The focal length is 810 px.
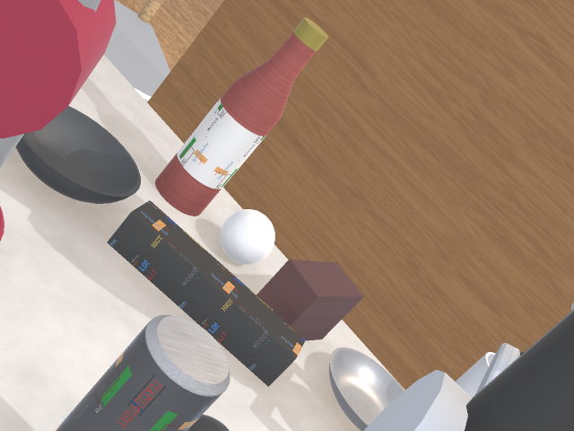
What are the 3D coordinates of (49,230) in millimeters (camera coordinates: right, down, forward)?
(-193, 12, 663)

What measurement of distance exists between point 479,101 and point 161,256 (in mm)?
614

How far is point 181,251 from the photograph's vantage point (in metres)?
0.70

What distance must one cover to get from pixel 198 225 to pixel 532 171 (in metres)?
0.51

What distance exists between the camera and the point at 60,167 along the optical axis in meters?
0.74

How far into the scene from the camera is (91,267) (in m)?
0.66

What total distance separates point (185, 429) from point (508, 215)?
2.641 ft

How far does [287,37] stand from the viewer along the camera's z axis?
4.140 ft

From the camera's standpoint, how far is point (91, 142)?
78.3 centimetres

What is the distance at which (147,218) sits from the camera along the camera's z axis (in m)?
0.70

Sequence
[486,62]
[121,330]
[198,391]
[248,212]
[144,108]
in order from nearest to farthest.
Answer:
[198,391] < [121,330] < [248,212] < [144,108] < [486,62]

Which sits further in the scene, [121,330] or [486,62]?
[486,62]

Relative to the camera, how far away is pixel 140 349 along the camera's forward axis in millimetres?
408

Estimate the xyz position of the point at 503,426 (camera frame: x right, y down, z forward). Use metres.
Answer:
(0.089, 0.087, 0.334)

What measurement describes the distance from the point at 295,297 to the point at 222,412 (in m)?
0.16

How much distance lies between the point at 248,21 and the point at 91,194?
0.68 m

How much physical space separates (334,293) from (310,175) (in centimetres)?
50.3

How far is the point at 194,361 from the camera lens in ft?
1.35

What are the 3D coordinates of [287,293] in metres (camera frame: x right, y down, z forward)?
(0.000, 0.073, 0.763)

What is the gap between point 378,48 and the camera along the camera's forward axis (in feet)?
3.94

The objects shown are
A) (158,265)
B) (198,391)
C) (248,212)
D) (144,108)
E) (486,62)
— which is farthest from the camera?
(486,62)

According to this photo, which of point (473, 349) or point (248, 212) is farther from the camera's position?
point (473, 349)

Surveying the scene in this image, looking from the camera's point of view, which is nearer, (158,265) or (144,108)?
(158,265)
